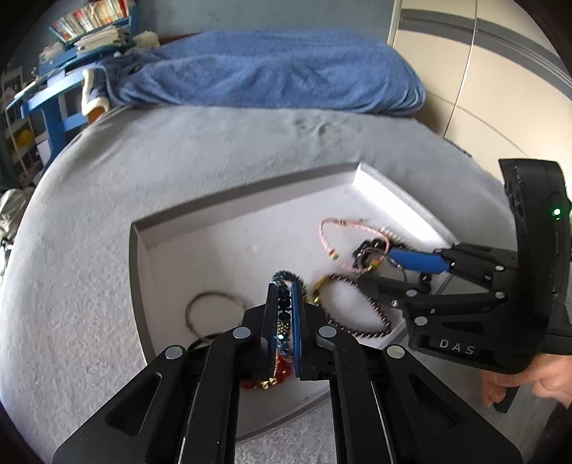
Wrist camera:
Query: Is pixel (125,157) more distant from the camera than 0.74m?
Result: No.
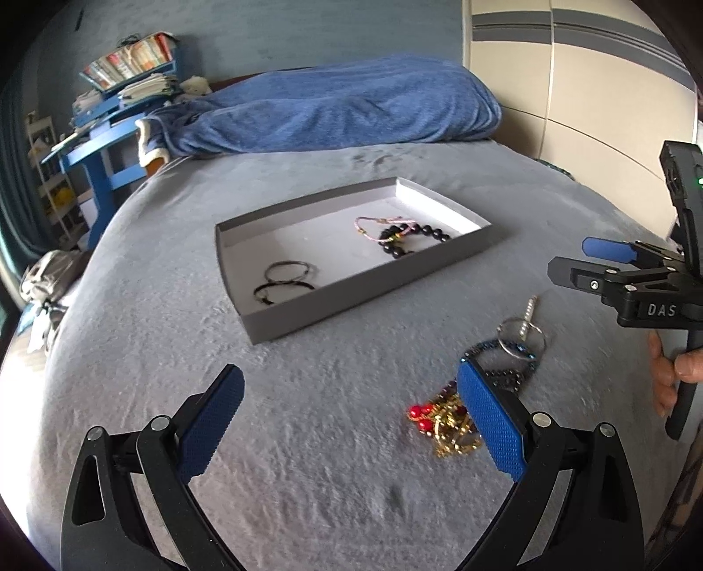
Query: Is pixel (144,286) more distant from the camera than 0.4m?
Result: No.
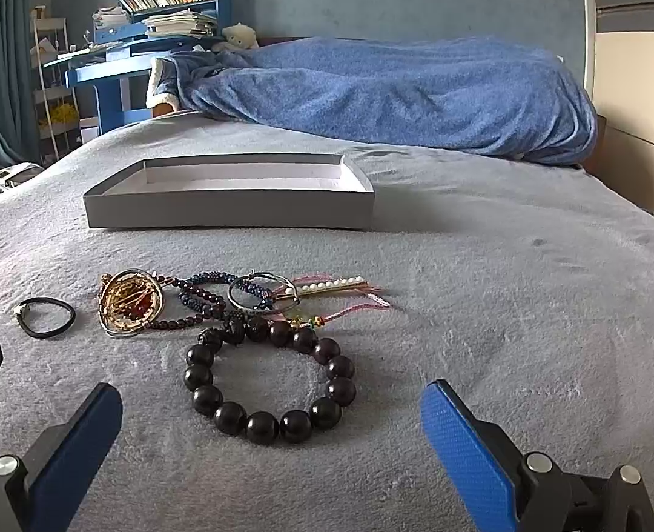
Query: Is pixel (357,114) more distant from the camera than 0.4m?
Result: Yes.
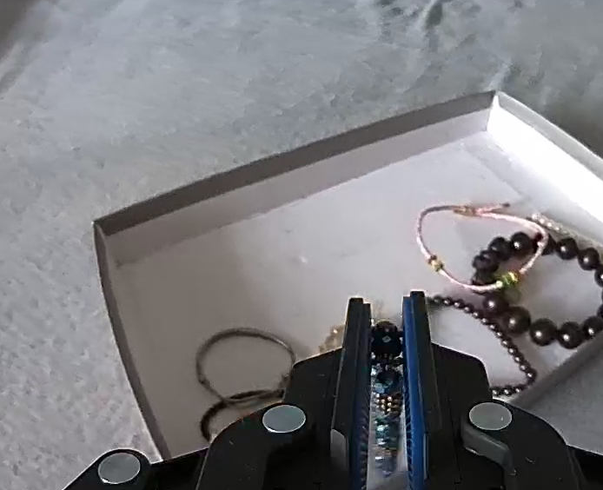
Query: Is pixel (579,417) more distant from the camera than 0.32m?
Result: No.
